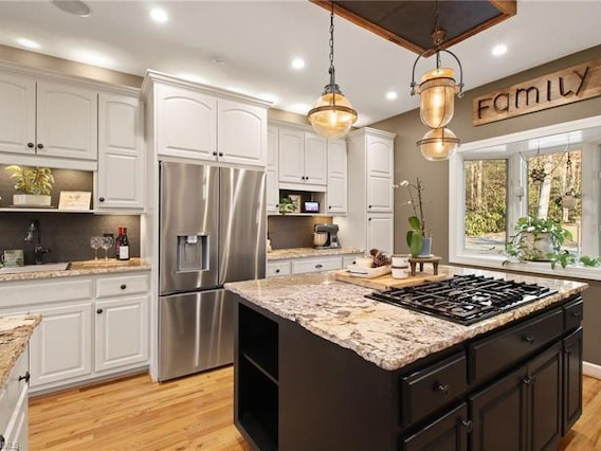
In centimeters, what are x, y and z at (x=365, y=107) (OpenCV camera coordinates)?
(85, -153, 417)

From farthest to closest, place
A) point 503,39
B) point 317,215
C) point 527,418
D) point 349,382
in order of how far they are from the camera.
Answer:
point 317,215, point 503,39, point 527,418, point 349,382

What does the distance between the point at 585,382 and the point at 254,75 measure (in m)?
4.05

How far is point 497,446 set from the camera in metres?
1.32

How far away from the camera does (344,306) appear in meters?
1.49

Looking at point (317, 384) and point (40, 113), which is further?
point (40, 113)

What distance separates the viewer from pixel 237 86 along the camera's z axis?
3541 millimetres

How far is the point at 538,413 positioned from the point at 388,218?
310 centimetres

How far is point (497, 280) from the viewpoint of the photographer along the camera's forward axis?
2.02 m

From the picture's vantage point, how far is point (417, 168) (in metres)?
4.19

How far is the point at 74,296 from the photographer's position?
2561 mm

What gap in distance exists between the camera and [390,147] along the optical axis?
446 cm

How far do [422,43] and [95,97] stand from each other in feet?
8.81

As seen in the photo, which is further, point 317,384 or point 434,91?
point 434,91

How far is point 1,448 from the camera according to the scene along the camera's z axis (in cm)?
88

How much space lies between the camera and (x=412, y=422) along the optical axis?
99 cm

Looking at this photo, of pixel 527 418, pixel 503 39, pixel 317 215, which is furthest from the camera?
pixel 317 215

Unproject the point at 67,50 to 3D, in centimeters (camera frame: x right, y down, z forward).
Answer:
(-197, -148, 282)

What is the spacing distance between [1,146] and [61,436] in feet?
6.88

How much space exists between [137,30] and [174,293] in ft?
6.86

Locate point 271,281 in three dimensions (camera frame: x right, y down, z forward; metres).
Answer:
(-0.18, 0.36, 2.10)

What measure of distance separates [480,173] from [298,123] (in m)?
2.33

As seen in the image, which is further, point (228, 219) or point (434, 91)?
point (228, 219)
